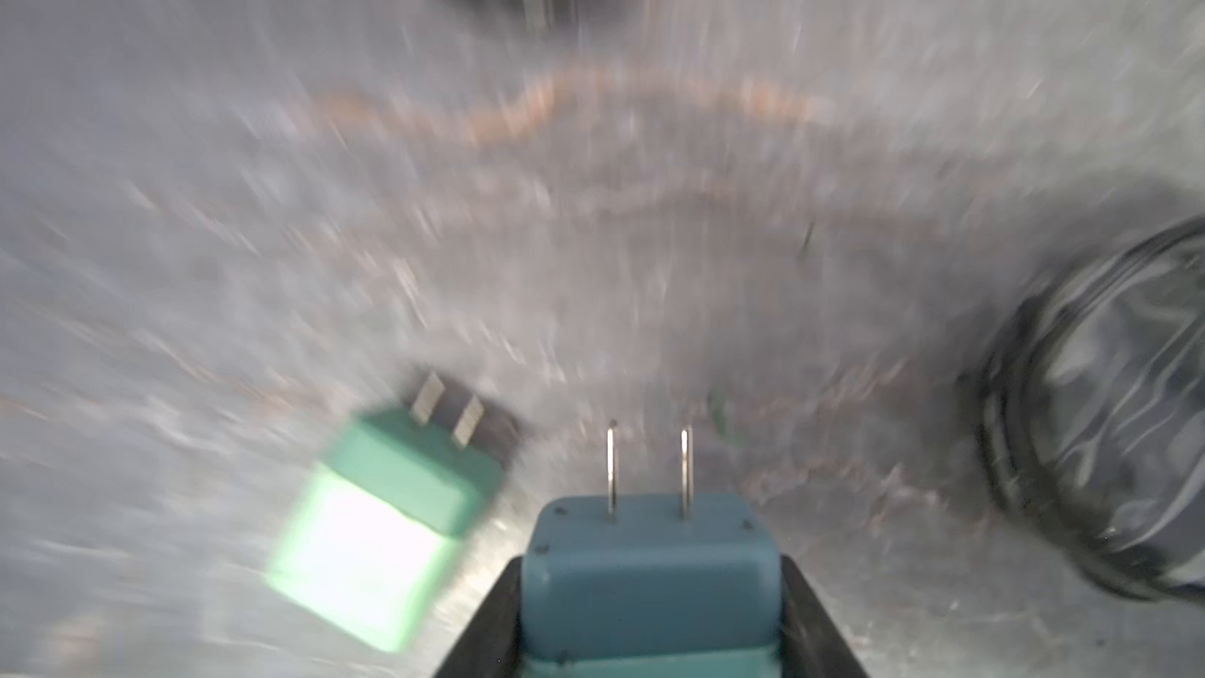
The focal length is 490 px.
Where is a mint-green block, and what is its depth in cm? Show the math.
Position in the image: (398, 457)
Edge pixels: (349, 427), (485, 507)
Size in pixels = √((485 − 349)² + (507 − 427)²) = 158 px
True size ≈ 4.1 cm
Distance from the camera = focal length × true size ÷ size in pixels = 490 × 4.1 ÷ 158 = 12.7 cm
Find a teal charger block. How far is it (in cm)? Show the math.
Position in the image: (652, 592)
Edge pixels: (521, 628), (779, 628)
Size in pixels = 779 − 521 = 258 px
True size ≈ 3.9 cm
Distance from the camera = focal length × true size ÷ size in pixels = 490 × 3.9 ÷ 258 = 7.4 cm
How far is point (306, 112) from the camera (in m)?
0.161
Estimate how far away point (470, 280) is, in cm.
15.9
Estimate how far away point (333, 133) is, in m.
0.160
